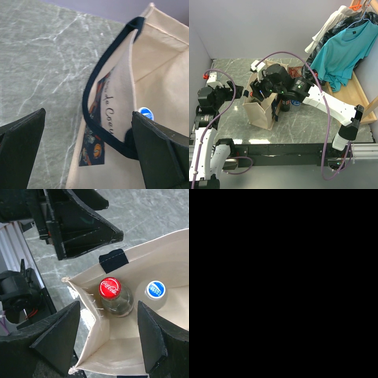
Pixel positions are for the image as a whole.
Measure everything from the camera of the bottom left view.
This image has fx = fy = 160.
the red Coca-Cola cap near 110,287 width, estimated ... 3 cm
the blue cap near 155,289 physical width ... 3 cm
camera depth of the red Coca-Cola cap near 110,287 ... 19 cm
